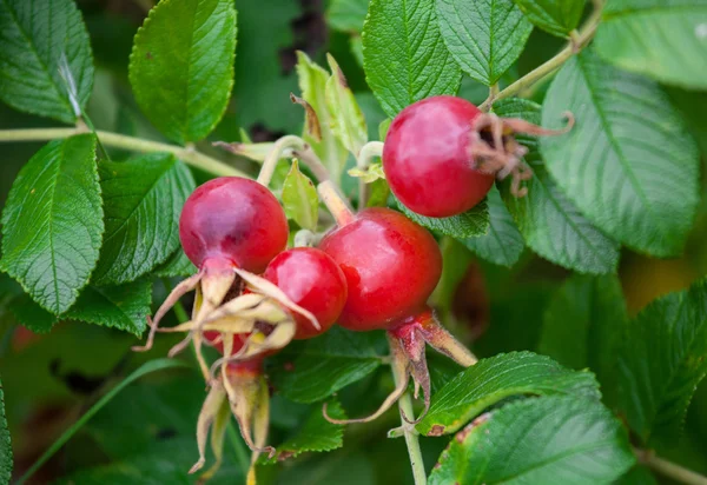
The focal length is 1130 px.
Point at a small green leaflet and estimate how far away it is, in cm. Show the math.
Location: (621, 155)
Edges: (569, 61), (678, 252)
Size in pixels = sqrt((678 - 569)^2 + (252 - 61)^2) = 220 px
Real size: about 3.8 cm
Distance from the camera = focal length * real size / size in pixels = 1130 * 3.8 / 220 = 19.5 cm
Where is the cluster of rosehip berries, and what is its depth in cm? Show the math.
Location: (339, 266)
Edges: (198, 354), (530, 125)
Size in pixels = sqrt((530 - 198)^2 + (354 - 125)^2) = 403 px
Real size: about 7.5 cm
Distance from the camera = focal length * real size / size in pixels = 1130 * 7.5 / 403 = 21.0 cm
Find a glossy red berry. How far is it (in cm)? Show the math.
Location: (383, 267)
Edges: (381, 208), (385, 327)
Size in pixels = sqrt((385 - 381)^2 + (327 - 208)^2) = 119 px
Real size: about 2.3 cm
Distance from the camera = focal length * real size / size in pixels = 1130 * 2.3 / 119 = 21.8 cm
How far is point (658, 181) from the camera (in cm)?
19.5
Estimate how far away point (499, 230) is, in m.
0.250
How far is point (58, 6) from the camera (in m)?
0.256
